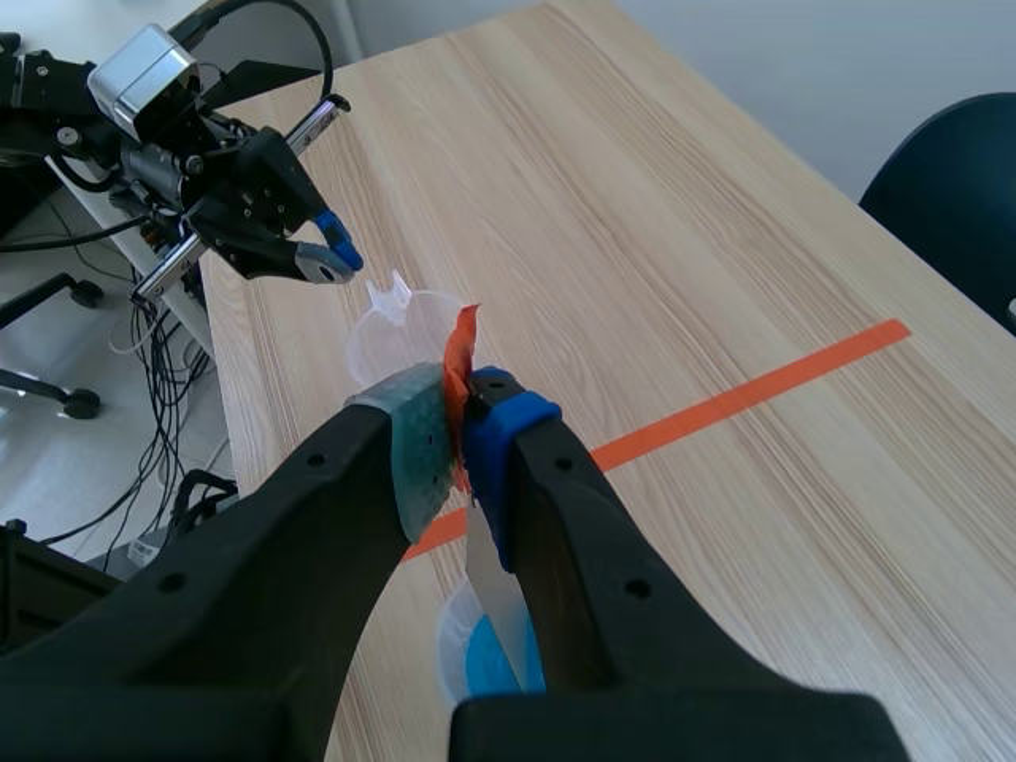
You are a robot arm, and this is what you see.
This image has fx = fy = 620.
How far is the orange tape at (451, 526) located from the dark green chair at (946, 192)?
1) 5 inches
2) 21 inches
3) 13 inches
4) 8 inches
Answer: 2
